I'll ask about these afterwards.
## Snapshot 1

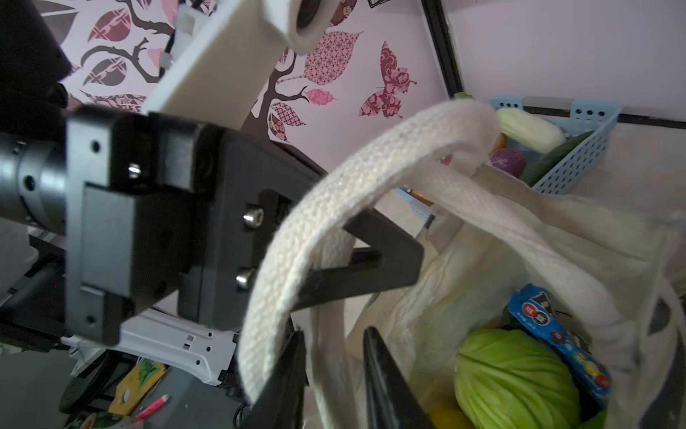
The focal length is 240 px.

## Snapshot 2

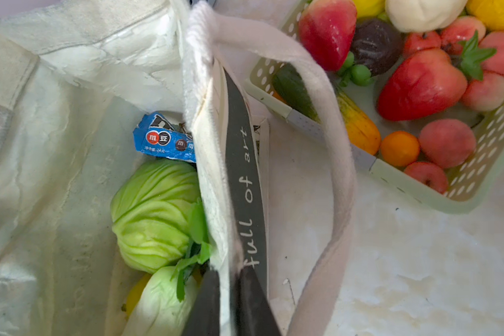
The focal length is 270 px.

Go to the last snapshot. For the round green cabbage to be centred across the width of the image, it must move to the right.
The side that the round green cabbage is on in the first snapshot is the right.
